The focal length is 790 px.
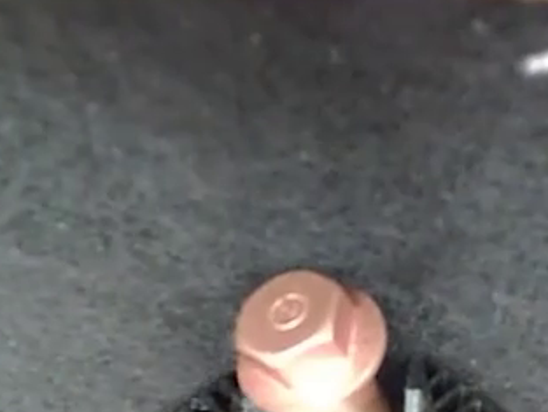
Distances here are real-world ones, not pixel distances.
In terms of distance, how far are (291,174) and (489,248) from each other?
0.084 ft

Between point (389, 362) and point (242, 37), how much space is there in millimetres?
47

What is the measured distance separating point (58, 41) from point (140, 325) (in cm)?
4.4

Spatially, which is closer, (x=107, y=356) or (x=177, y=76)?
(x=177, y=76)

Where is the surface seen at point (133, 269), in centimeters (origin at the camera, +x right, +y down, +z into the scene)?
(-1.9, 0.9, 11.3)

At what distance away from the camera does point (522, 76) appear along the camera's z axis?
8.2 centimetres

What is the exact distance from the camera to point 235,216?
0.335ft

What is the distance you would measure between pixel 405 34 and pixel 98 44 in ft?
0.113

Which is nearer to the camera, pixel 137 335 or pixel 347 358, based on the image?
pixel 347 358

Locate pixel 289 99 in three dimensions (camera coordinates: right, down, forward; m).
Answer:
(0.002, -0.012, 0.090)

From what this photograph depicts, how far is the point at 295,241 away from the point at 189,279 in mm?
19

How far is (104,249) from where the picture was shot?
112 mm

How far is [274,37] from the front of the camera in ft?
0.284

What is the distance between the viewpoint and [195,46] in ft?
0.294

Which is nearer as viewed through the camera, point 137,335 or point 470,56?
point 470,56

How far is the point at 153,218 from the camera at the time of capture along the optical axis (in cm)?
10.6

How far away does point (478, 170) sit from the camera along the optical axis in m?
0.089

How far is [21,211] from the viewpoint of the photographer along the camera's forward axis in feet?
0.363

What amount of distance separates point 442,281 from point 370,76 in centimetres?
2.9

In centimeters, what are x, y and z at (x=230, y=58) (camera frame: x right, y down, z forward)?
(-0.5, -1.6, 8.9)

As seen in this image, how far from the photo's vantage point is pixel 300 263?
10.2 centimetres
